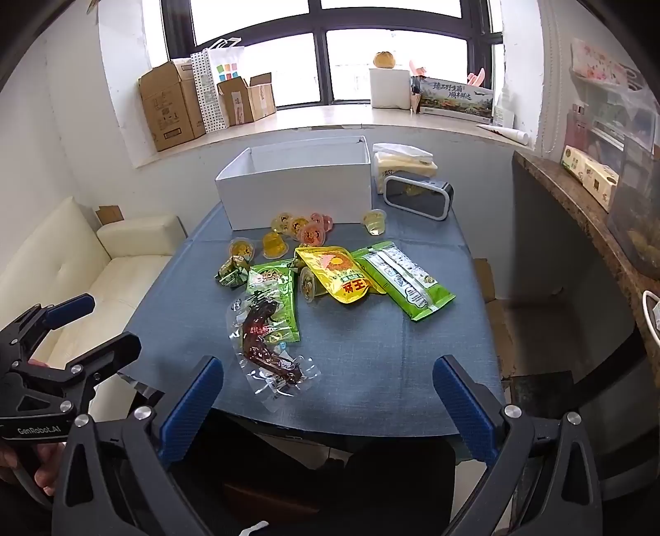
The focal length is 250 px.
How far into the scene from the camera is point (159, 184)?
2.614 ft

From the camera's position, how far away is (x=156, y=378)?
27.9 centimetres

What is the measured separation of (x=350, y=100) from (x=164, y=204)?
3.140 feet

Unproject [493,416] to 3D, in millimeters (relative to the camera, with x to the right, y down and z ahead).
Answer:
(55, 43, 61)

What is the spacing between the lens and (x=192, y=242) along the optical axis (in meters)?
0.49

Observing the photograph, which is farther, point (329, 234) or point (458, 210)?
point (458, 210)

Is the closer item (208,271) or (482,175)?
(208,271)

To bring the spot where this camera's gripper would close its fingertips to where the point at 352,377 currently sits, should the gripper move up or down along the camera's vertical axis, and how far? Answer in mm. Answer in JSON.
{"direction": "down", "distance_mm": 66}

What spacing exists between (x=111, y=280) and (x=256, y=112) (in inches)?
38.60

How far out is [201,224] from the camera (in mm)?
541

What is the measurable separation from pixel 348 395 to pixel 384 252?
0.705ft

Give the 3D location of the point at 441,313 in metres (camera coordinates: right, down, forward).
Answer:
(0.153, 0.038, 0.308)

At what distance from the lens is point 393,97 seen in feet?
2.53

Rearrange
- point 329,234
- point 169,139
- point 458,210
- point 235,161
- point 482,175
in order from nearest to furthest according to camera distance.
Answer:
point 329,234
point 235,161
point 482,175
point 458,210
point 169,139

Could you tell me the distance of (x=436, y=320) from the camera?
0.994ft

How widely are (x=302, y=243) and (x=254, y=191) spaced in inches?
5.47

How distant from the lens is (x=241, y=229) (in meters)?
0.49

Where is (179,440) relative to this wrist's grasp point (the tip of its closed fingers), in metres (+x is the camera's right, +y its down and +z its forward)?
(-0.050, 0.016, -0.066)

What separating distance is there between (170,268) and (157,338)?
170 millimetres

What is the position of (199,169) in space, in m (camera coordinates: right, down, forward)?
(-0.438, -0.401, 0.742)

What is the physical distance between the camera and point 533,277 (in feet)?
2.70

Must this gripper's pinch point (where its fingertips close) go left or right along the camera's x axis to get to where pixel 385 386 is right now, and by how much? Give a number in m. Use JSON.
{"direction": "right", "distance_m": 0.064}

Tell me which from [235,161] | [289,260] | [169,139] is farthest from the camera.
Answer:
[169,139]

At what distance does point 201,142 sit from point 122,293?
0.67 meters

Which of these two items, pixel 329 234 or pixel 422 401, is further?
pixel 329 234

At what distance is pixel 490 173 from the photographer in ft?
1.95

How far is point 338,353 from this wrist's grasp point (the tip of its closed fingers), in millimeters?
166
